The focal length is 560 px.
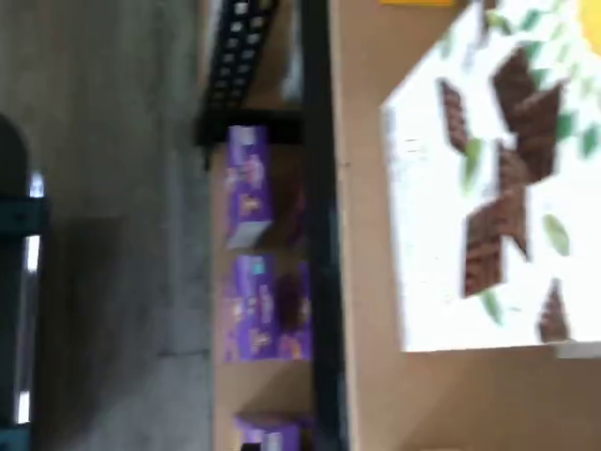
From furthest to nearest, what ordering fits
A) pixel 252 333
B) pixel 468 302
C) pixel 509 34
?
pixel 252 333
pixel 468 302
pixel 509 34

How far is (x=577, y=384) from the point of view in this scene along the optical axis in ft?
1.049

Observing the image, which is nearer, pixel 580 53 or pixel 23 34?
pixel 580 53

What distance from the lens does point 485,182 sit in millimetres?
222

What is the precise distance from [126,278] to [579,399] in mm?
798

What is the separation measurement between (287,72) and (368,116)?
68.3 cm

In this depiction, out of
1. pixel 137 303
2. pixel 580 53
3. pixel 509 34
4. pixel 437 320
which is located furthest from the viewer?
pixel 137 303

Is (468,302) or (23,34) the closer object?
(468,302)

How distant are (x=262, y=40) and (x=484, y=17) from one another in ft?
1.707

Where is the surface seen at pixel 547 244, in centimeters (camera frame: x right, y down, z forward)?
(7.9, 0.3, 18.8)

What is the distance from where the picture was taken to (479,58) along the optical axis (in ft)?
0.756

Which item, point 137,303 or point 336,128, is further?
point 137,303

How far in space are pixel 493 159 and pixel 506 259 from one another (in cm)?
3.9

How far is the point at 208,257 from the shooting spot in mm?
1013

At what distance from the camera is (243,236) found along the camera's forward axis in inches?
33.41

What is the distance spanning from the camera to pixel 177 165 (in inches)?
40.78

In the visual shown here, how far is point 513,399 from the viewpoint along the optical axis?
0.307m

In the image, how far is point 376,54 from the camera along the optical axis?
0.336 meters

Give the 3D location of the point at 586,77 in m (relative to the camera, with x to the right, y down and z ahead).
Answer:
(0.085, -0.048, 0.174)

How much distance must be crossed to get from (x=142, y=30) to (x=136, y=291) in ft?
1.626

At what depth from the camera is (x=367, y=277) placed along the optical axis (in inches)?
11.92

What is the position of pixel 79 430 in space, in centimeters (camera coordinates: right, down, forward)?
(-36.1, 30.6, 89.8)

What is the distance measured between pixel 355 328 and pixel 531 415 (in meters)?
0.108
